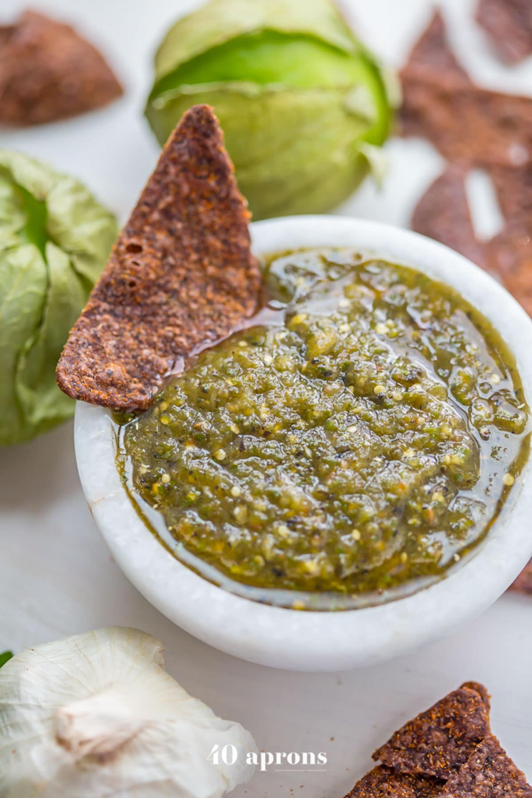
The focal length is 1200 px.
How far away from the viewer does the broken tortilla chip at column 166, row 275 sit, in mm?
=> Looks like 242 millimeters.
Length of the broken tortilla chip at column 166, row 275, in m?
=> 0.059 meters or so.
